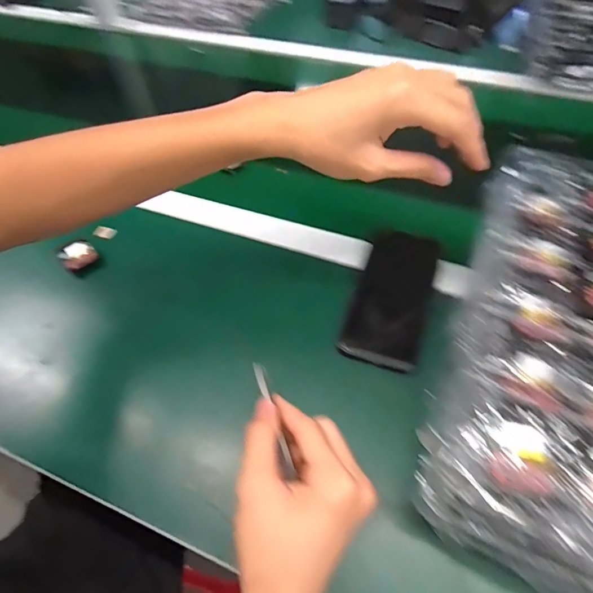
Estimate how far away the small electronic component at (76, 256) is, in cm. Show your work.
Edge pixels: (62, 265), (93, 247)
Actual span ~ 4.2 cm
Span in the image = sqrt((93 - 62)**2 + (265 - 247)**2) = 36 px
Focal length ~ 400 px
Depth = focal length * actual span / span in the image = 400 * 4.2 / 36 = 46.7 cm
